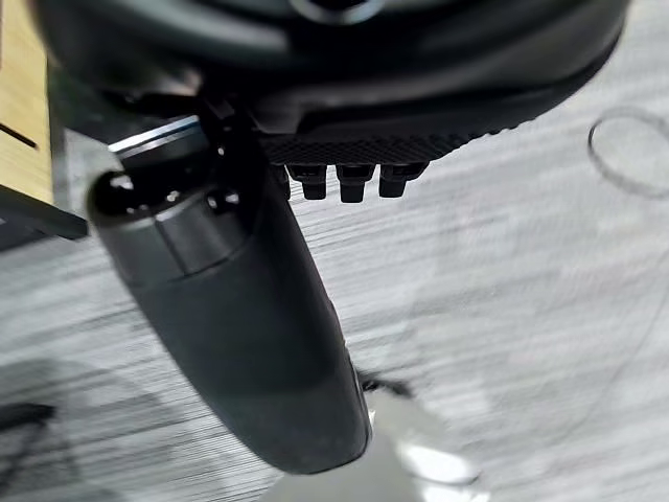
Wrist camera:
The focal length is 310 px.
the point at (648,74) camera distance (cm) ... 64.0
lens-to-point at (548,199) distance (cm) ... 61.9
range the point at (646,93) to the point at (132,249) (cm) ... 95.4
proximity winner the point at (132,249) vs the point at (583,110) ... point at (132,249)
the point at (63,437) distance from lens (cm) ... 62.4
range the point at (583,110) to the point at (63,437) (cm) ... 123.9
